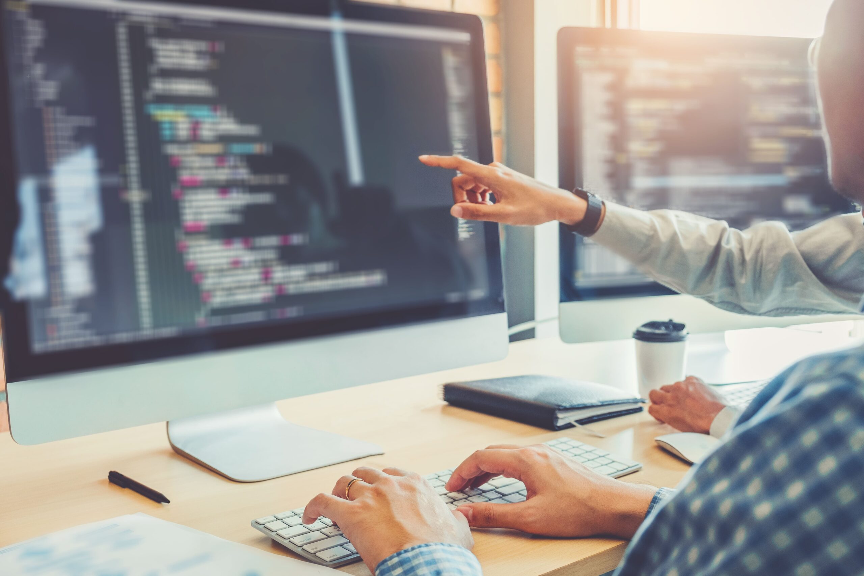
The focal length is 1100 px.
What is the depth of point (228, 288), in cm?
106.2
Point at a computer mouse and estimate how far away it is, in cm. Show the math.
Position in the image: (688, 445)
Edge pixels: (654, 440), (719, 443)
Size in the image = sqrt((719 - 654)^2 + (443 - 440)^2) = 65 px
True size ≈ 6.7 cm
Depth = focal length * true size / size in the image = 1100 * 6.7 / 65 = 113.4 cm
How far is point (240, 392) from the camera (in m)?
1.09
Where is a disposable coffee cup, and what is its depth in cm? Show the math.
Position in the image: (660, 354)
Edge pixels: (646, 398), (668, 320)
Size in the image = sqrt((668 - 646)^2 + (398 - 320)^2) = 81 px
True size ≈ 9.8 cm
Depth = focal length * true size / size in the image = 1100 * 9.8 / 81 = 133.1 cm
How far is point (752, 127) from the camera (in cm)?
139.6
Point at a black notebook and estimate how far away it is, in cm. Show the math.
Position in the image: (542, 400)
Edge pixels: (443, 394), (640, 405)
Size in the image = sqrt((640 - 443)^2 + (405 - 394)^2) = 197 px
True size ≈ 22.8 cm
Depth = focal length * true size / size in the image = 1100 * 22.8 / 197 = 127.3 cm
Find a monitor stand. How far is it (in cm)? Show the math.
Position in the image: (259, 444)
Edge pixels: (167, 437), (382, 453)
Size in the image = sqrt((382 - 167)^2 + (453 - 437)^2) = 216 px
True size ≈ 22.5 cm
Depth = focal length * true size / size in the image = 1100 * 22.5 / 216 = 114.6 cm
